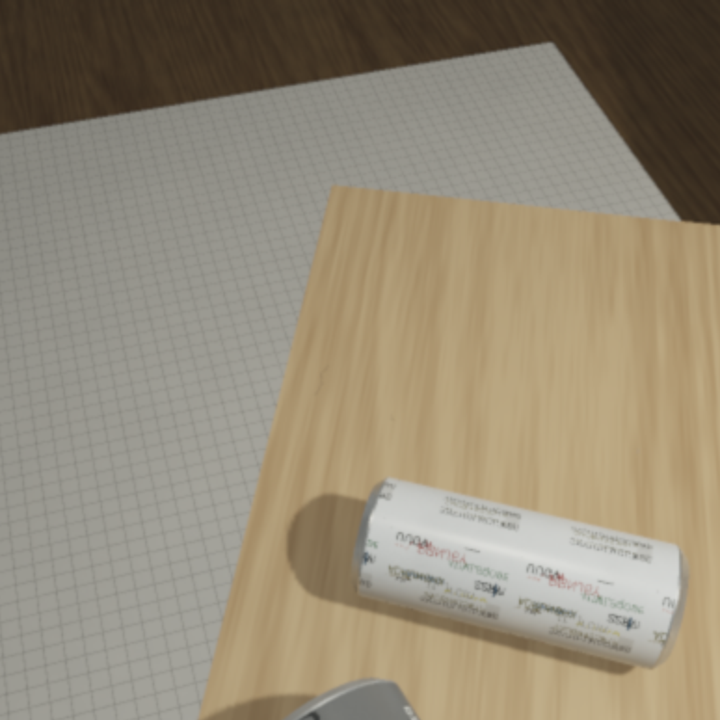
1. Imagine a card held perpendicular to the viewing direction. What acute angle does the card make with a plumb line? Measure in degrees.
About 49°
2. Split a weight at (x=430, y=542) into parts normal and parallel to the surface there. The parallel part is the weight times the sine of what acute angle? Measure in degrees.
About 24°
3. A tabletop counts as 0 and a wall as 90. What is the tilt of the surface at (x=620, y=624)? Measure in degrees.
About 55°
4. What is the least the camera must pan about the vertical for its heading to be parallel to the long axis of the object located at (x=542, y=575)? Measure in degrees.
About 76°
